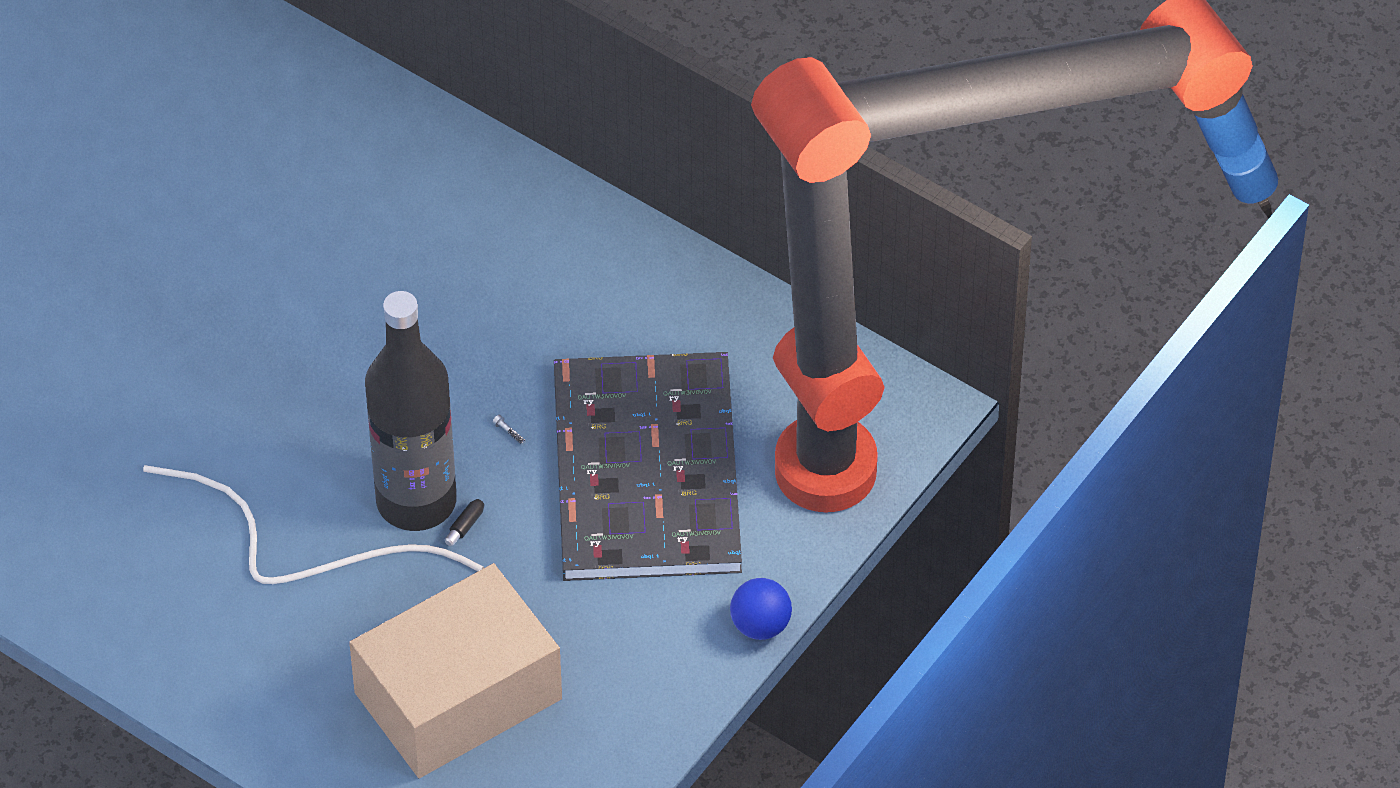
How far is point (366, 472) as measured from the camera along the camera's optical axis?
4945 mm

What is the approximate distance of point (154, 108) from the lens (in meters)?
5.207

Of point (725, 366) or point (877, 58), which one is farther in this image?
point (877, 58)

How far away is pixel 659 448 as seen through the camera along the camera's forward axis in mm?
4938

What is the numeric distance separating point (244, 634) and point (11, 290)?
0.468 metres

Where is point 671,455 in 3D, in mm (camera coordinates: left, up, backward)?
(27, -58, -4933)

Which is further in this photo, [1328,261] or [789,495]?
[1328,261]

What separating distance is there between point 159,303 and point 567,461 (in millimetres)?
445

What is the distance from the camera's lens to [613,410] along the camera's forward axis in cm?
496.4

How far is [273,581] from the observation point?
4.866m

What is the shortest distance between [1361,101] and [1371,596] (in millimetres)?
712

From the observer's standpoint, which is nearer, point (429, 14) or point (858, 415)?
point (858, 415)

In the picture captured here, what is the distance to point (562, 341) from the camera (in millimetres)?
5035

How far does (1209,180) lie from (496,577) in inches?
66.20

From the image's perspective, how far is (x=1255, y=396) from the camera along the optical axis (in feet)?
15.292

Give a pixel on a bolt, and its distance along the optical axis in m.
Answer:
(508, 429), 4.964 m

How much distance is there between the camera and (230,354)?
5.027m

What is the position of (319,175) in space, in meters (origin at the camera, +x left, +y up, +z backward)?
(0.374, 0.214, -5.156)

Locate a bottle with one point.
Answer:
(410, 424)
